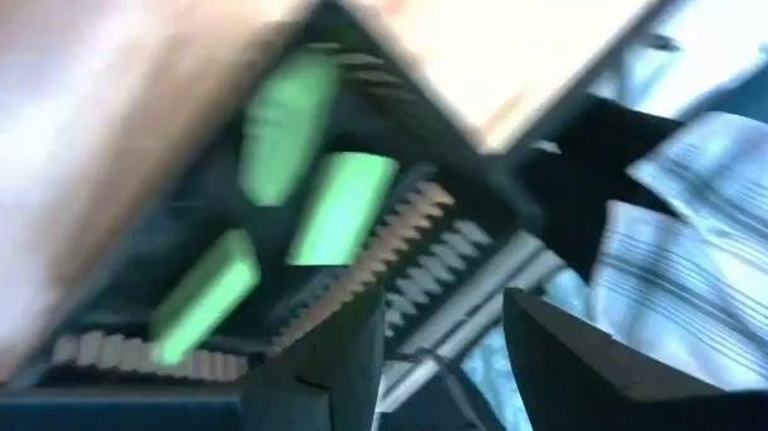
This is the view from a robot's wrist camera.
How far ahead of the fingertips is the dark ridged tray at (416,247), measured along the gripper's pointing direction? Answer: 6.4 centimetres.
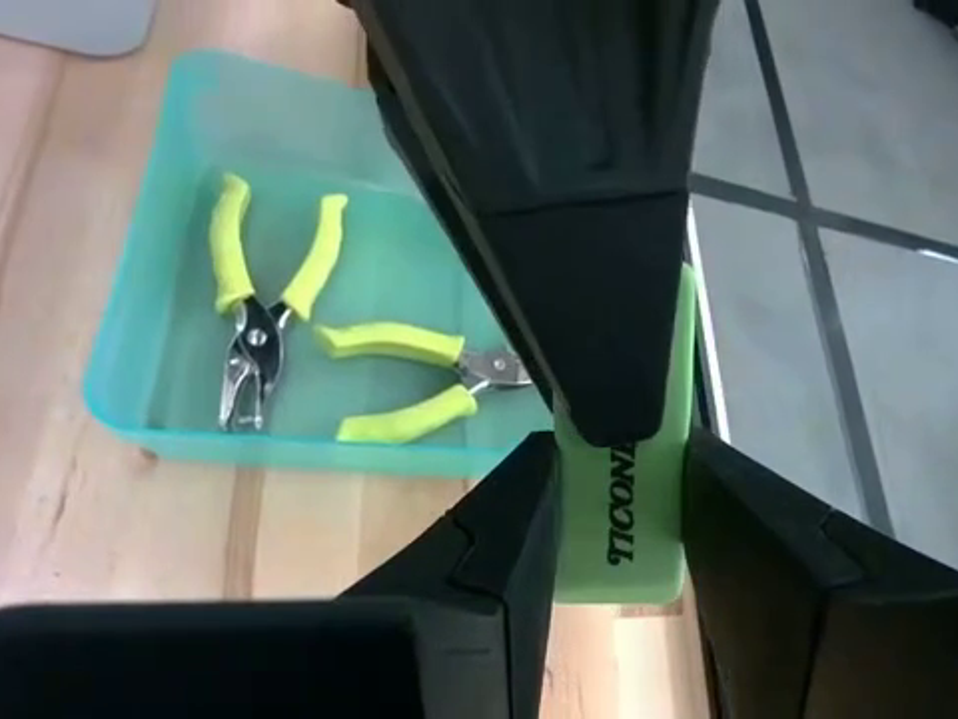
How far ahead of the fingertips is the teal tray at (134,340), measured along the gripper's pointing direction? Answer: 15.9 centimetres.
